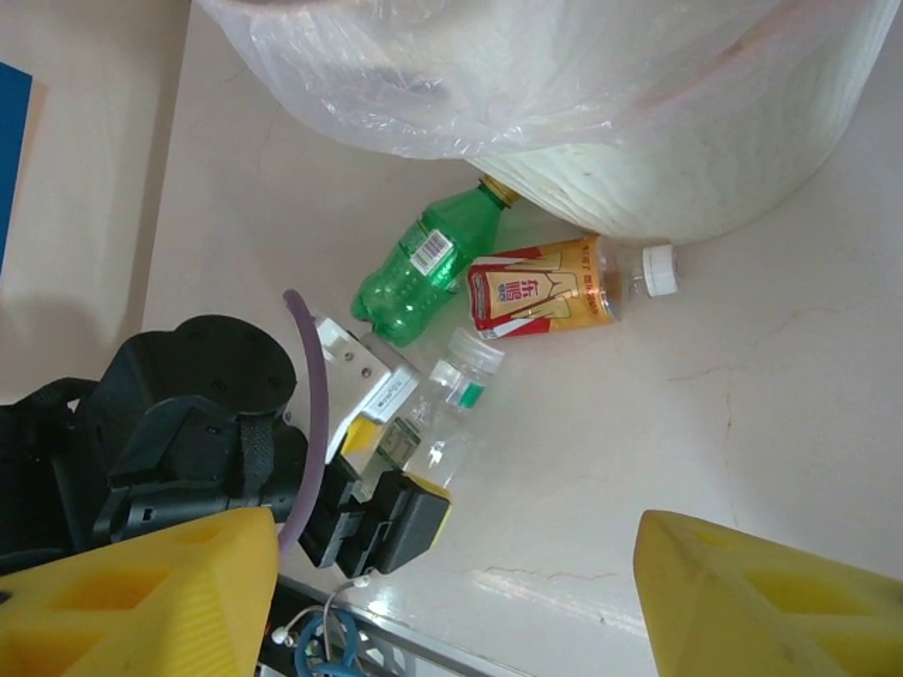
What direction, left or right, puts the gripper in line with the white cap at 661,268?

right

Is the tool tip left of the red label at 543,289?

Yes.

To grab the green bottle at 414,272, do I steer left or right?

left

How far do the arm's fingertips sit from the thin plastic liner at 466,78 (centimetres)?

11.0

